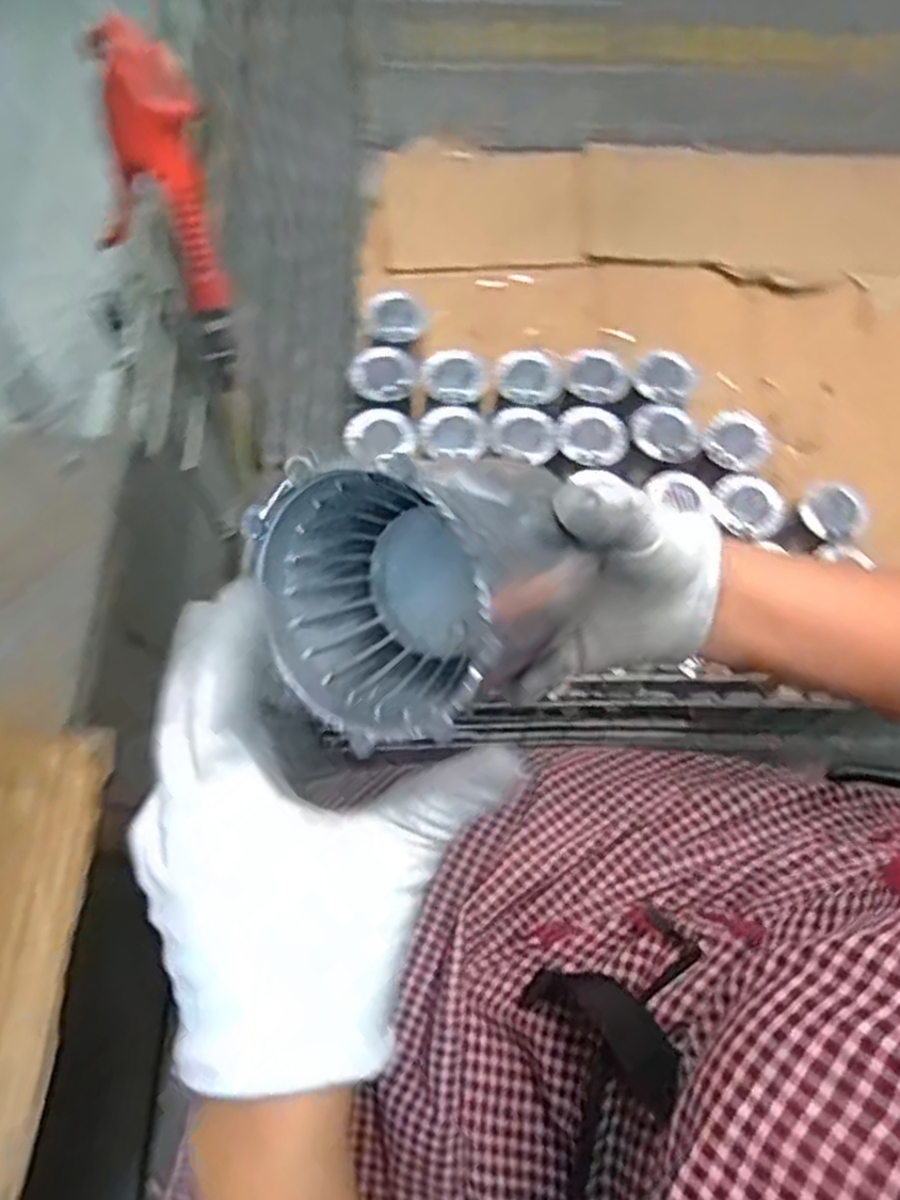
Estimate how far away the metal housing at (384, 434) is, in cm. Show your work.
Endpoints: (342, 434), (416, 434)
Physical span ≈ 10.0 cm
Span in the image = 416 − 342 = 74 px
Focal length ≈ 820 px
Distance = focal length × physical span / span in the image = 820 × 10.0 / 74 = 110.8 cm
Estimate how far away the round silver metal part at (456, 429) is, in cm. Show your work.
Endpoints: (417, 431), (485, 431)
Physical span ≈ 9.2 cm
Span in the image = 485 − 417 = 68 px
Distance = focal length × physical span / span in the image = 820 × 9.2 / 68 = 110.9 cm
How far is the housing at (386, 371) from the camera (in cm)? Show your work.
Endpoints: (347, 375), (417, 375)
Physical span ≈ 9.8 cm
Span in the image = 417 − 347 = 70 px
Distance = focal length × physical span / span in the image = 820 × 9.8 / 70 = 114.8 cm
